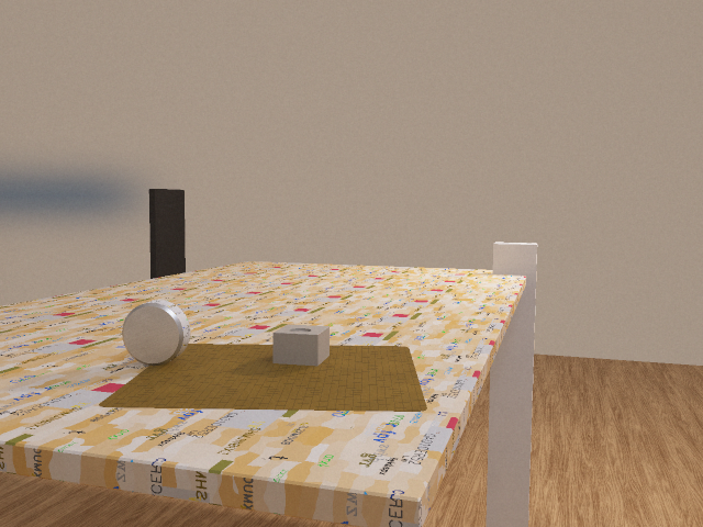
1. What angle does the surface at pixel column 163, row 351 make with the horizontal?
90°
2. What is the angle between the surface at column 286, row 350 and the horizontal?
90°
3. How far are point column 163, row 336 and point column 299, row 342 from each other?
7 inches
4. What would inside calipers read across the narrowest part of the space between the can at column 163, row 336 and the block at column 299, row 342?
4 inches
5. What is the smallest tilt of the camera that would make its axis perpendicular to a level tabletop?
85°
